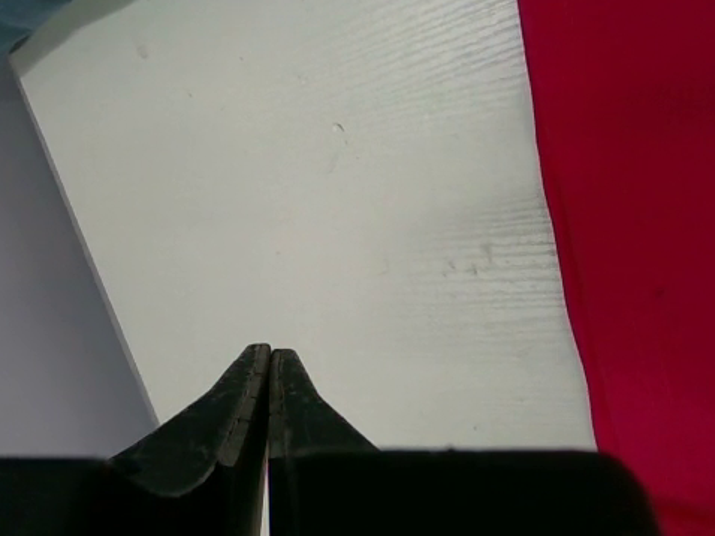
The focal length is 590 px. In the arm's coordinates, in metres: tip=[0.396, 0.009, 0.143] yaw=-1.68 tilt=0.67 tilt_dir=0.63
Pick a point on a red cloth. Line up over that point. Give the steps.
Red cloth: pixel (649, 15)
Spot straight below the gripper: (419, 227)
Offset right in the image ≈ 0.069 m
Offset up in the image ≈ 0.082 m
Image right, in the arm's axes = (cos(yaw), sin(yaw)) = (cos(-1.68), sin(-1.68)) = (-0.109, -0.994)
Image up, in the arm's axes = (-sin(yaw), cos(yaw)) = (0.994, -0.109)
Move = offset right × image right + offset up × image up = 0.069 × (-0.109, -0.994) + 0.082 × (0.994, -0.109) = (0.074, -0.078) m
Target = tip + move = (0.396, 0.009) + (0.074, -0.078) = (0.470, -0.069) m
Distance to move = √(0.074² + (-0.078)²) = 0.108 m
Lined up before the move (within 0.02 m)? 0.108 ≥ 0.02, so no
